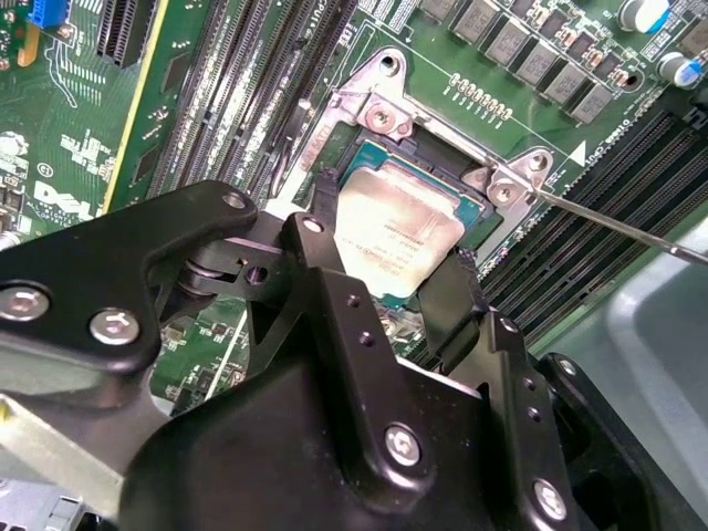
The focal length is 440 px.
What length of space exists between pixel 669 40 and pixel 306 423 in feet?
0.44

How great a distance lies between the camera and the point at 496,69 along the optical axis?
0.12 m

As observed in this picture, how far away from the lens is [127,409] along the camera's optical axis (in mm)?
62

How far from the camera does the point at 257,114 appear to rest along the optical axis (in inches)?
5.19

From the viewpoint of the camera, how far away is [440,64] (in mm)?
123

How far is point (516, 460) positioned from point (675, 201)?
0.386ft

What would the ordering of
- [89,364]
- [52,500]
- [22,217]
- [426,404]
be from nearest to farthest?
[89,364], [426,404], [22,217], [52,500]

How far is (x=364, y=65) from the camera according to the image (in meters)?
0.12

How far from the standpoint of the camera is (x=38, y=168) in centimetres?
14.7

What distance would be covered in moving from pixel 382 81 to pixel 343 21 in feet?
0.06

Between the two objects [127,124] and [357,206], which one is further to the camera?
[357,206]

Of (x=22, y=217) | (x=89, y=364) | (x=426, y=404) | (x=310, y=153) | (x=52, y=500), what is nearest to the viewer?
(x=89, y=364)

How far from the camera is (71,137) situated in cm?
14.1

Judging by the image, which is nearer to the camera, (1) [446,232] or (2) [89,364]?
(2) [89,364]

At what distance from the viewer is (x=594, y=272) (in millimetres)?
161

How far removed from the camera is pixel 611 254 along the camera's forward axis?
156mm

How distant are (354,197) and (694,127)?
96 mm

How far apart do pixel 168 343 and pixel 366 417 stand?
15.8cm

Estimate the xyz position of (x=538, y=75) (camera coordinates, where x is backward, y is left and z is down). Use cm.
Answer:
(-11.8, -5.0, -5.1)

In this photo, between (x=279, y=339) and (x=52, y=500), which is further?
(x=52, y=500)

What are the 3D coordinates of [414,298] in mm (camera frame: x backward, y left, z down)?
(-169, -24, 13)

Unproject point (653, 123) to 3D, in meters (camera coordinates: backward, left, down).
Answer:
(-0.127, -0.088, -0.041)

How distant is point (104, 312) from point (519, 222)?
0.13m
